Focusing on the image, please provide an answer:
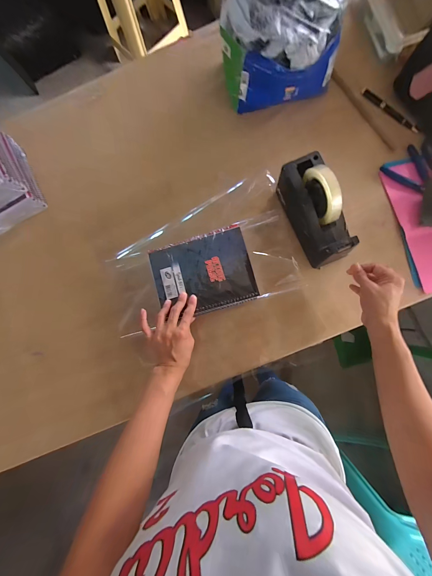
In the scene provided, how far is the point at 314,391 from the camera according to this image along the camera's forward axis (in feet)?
4.336

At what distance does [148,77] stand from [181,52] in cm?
10.9

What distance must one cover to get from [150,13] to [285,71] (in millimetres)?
2401

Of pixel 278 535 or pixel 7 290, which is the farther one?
pixel 7 290

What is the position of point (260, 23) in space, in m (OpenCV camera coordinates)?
(0.071, -0.427, 0.383)

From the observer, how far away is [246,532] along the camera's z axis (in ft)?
0.553

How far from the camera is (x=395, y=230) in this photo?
0.506 meters

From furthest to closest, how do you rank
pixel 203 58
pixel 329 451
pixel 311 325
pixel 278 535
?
1. pixel 203 58
2. pixel 311 325
3. pixel 329 451
4. pixel 278 535

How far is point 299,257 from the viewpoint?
1.713 ft

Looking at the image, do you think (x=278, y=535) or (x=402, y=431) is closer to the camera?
(x=278, y=535)

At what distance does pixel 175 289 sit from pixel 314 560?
400 mm

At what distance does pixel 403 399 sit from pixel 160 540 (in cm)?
33.6

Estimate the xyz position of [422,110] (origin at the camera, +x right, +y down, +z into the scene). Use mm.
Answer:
(452, -390, 521)

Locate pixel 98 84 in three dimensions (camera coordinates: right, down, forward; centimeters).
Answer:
(-29.6, -51.3, 59.9)

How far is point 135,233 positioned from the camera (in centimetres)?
64.1

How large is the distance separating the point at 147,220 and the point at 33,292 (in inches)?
13.52

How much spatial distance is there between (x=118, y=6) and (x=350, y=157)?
6.031ft

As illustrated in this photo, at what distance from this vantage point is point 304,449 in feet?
1.089

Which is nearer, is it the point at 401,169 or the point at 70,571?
the point at 70,571

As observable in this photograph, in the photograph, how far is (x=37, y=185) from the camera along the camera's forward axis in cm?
60.3

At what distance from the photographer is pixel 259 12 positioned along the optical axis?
377 mm

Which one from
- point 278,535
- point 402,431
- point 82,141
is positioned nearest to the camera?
point 278,535

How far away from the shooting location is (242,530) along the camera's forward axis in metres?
0.171
